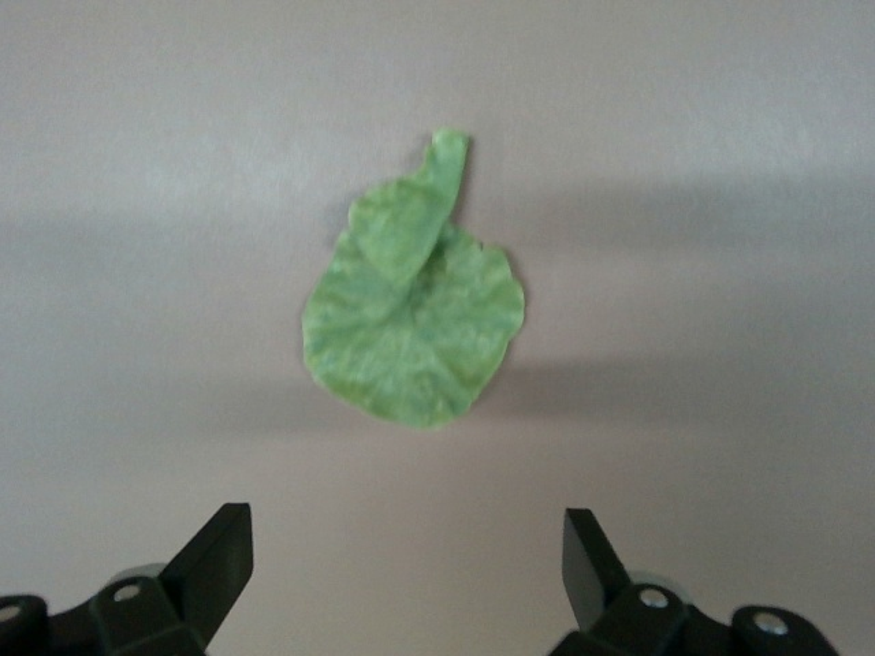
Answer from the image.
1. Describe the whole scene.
A single green, leaf-shaped item with a folded upper part lies on a plain, slightly shiny greyish surface. Two black gripper fingers with metal screws reach in from the bottom corners of the view. Soft bands of shadow cross the surface.
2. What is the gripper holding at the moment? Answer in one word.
Nothing
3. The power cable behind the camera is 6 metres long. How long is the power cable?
6 metres
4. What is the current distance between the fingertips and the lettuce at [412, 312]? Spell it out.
Thirteen centimetres
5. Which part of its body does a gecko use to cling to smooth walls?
A gecko clings to smooth walls with its toe pads.
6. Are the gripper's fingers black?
Yes, both of the gripper's fingers are black.
